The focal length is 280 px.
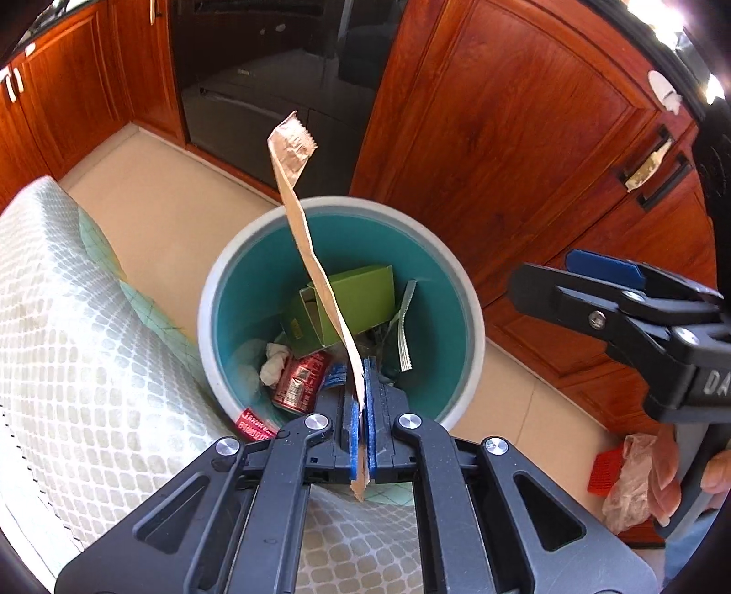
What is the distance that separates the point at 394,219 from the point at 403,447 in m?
0.225

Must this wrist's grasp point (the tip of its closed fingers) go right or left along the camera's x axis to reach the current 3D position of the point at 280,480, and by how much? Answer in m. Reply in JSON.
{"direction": "left", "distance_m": 0.017}

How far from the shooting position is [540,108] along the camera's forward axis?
0.746ft

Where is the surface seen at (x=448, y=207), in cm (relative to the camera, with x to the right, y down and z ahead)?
(15.3, -15.0, 43.6)

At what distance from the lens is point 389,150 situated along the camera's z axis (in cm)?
40.8

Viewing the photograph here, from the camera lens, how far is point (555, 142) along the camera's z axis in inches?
9.83

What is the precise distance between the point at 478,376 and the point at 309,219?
0.205m

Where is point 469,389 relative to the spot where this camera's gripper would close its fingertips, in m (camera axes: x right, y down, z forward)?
(0.090, 0.040, 0.073)

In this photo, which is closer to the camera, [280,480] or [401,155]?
[280,480]

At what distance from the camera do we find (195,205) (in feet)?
2.311

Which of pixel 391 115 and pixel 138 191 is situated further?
pixel 138 191

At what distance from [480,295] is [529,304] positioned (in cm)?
50.5

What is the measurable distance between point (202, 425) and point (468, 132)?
42.3 centimetres

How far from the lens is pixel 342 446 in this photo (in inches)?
2.85

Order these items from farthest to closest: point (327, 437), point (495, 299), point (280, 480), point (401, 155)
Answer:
1. point (495, 299)
2. point (401, 155)
3. point (327, 437)
4. point (280, 480)

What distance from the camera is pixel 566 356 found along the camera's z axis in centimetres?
52.7

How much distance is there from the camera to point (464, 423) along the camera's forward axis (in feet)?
2.067

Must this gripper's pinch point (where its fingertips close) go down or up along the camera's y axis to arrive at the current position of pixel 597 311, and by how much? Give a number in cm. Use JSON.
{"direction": "up", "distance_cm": 3.0}

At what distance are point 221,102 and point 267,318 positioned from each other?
1.780ft

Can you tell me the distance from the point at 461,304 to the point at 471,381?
0.076m

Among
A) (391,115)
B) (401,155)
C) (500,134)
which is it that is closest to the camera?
(500,134)

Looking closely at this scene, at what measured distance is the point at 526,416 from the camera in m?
0.662

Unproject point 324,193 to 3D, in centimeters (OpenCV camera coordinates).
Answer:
(-7.1, -22.5, 57.9)

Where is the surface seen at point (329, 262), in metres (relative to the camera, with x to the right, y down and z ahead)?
(-0.031, -0.039, 0.314)

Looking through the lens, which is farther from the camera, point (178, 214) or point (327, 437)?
point (178, 214)

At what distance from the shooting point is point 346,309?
27.0 centimetres

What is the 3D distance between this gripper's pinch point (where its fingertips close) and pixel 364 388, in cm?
3.0
